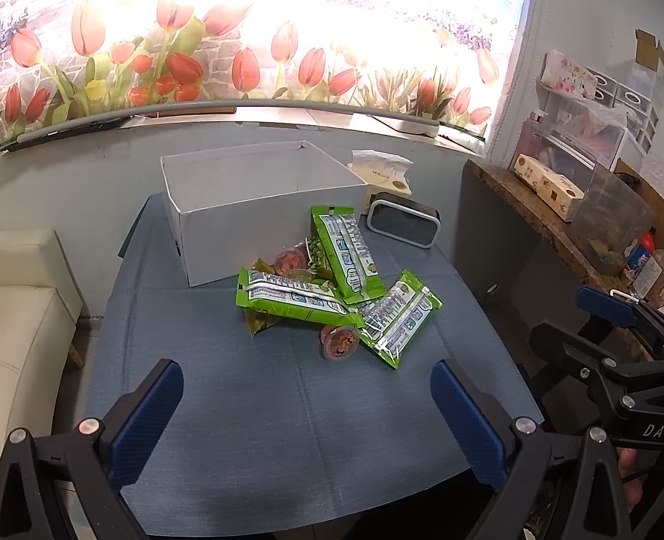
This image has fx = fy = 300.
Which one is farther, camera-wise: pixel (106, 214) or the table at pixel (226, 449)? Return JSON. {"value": "pixel (106, 214)"}
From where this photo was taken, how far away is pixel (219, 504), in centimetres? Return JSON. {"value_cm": 19.8}
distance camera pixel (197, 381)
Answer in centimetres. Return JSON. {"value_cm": 28.9}
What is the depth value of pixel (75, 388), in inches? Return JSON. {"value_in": 26.9}
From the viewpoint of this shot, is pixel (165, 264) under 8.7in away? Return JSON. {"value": false}
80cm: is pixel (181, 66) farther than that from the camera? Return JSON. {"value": false}
